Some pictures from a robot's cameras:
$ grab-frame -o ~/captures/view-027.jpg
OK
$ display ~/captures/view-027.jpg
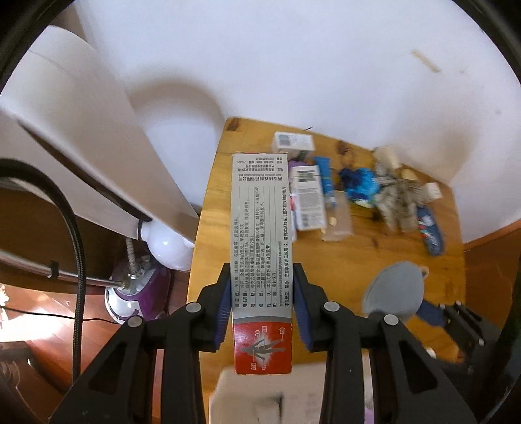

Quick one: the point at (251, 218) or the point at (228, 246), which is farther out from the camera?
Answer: The point at (228, 246)
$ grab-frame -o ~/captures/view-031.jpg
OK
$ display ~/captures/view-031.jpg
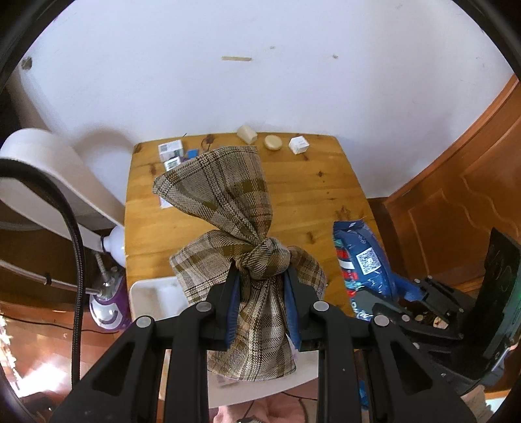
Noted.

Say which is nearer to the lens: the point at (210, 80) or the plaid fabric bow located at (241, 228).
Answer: The plaid fabric bow located at (241, 228)
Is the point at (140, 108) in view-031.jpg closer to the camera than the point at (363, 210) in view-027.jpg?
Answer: Nope
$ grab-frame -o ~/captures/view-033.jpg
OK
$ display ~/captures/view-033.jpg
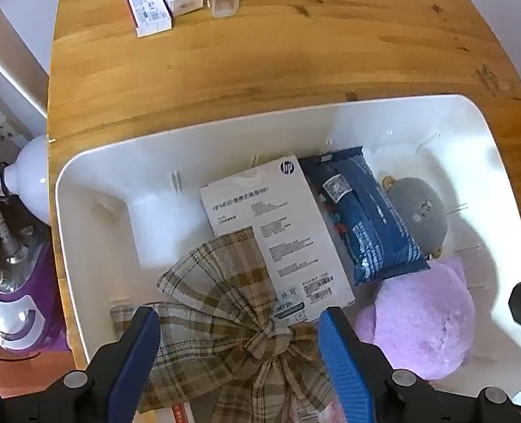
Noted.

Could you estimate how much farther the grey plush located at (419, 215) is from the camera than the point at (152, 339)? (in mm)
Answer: 147 mm
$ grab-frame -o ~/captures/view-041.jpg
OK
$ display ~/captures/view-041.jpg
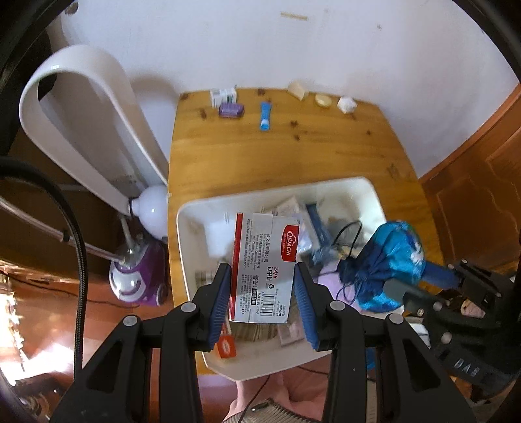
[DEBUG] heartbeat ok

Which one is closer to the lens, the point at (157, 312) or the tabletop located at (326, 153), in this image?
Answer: The tabletop located at (326, 153)
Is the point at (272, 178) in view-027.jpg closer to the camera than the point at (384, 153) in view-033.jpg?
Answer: Yep
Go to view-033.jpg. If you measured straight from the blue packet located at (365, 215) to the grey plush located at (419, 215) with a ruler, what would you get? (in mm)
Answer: 58 mm
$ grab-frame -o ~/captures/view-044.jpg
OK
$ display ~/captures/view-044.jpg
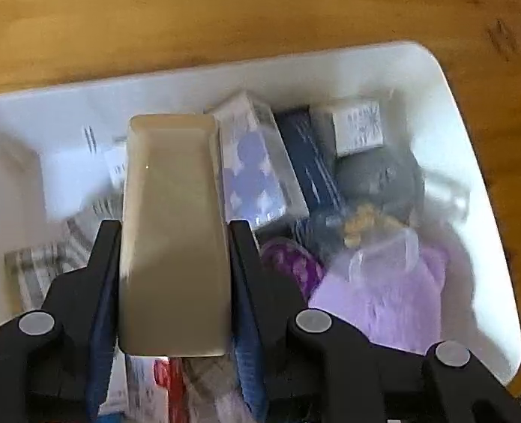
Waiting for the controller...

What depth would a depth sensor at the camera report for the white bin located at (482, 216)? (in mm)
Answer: 287 mm
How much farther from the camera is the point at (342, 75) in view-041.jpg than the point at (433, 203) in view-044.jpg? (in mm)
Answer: 112 mm
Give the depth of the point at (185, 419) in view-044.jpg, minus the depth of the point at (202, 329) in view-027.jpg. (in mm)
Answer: 194 mm
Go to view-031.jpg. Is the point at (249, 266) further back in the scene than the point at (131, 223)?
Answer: Nope
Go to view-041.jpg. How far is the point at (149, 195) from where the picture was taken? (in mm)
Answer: 657 mm
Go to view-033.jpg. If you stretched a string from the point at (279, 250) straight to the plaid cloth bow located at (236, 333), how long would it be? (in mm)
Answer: 62 mm
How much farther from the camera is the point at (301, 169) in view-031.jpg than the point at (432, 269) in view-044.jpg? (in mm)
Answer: 222 mm
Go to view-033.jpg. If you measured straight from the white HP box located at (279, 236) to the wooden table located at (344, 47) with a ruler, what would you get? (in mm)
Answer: 217 mm
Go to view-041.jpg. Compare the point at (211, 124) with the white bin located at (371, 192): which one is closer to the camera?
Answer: The white bin located at (371, 192)
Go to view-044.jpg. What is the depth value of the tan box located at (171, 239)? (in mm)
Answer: 99 mm
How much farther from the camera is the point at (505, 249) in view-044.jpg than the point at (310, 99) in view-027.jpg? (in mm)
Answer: 102 mm
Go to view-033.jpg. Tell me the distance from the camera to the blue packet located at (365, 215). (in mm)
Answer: 230 mm
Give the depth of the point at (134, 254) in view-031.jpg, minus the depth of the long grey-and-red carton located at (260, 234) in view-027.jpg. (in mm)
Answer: 226 mm
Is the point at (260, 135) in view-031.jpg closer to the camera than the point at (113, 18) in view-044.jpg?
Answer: Nope
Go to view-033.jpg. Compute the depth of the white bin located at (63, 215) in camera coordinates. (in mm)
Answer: 144 mm
